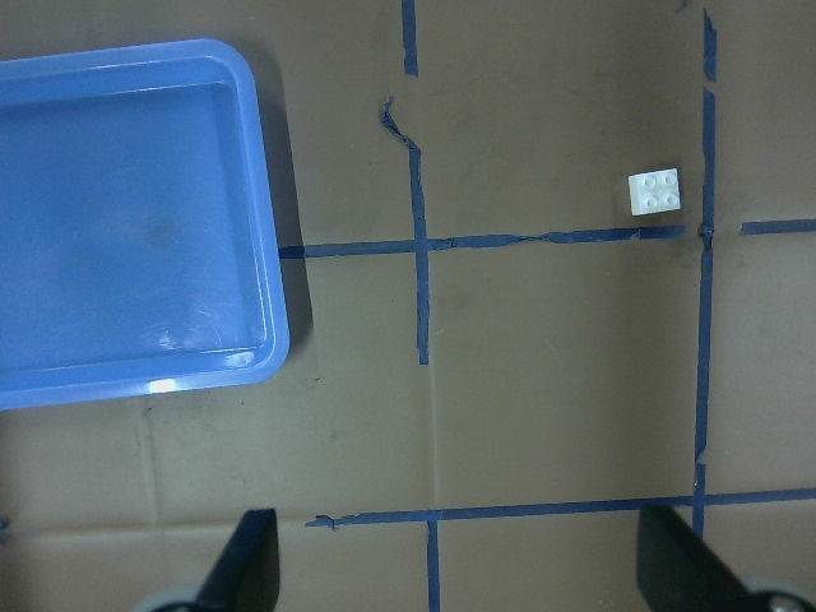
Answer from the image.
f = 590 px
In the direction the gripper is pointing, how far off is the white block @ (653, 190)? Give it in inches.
12.4 in

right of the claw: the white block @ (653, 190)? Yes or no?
Yes

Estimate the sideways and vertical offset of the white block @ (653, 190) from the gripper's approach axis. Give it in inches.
Right by 7.0 in, up by 4.7 in

